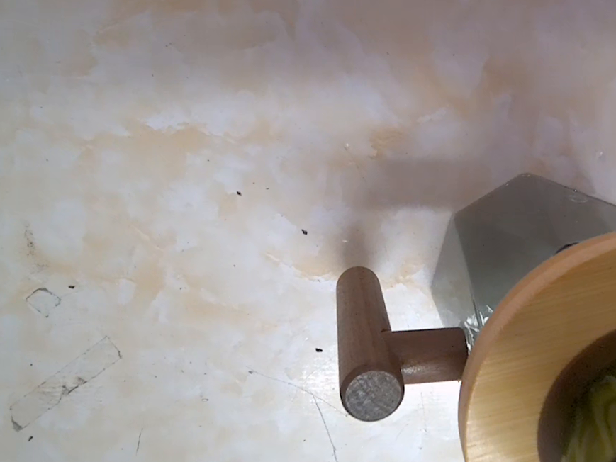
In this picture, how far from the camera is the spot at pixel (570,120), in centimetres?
20 cm
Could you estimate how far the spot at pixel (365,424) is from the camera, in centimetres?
24 cm
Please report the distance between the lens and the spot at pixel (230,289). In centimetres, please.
24 cm
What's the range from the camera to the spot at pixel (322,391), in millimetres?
239 mm
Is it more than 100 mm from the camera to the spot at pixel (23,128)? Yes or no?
Yes
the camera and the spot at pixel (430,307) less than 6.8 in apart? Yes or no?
No
